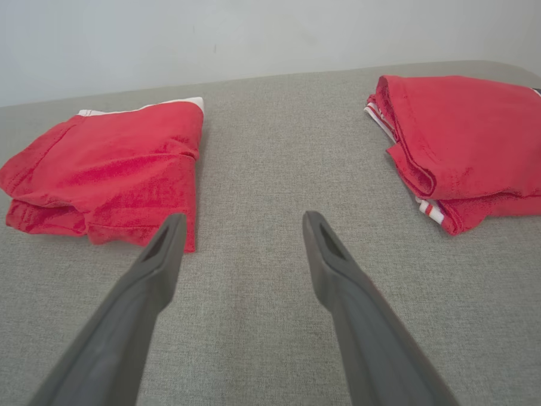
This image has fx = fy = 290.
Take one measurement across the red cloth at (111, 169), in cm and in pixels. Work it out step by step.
Actual size ≈ 16.5 cm
Opposite edges: (6, 162), (194, 175)
Apparent size = sqrt((194 - 6)^2 + (175 - 162)^2) = 188 px
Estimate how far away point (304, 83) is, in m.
0.393
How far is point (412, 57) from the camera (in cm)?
53.4
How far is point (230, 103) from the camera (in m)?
0.372
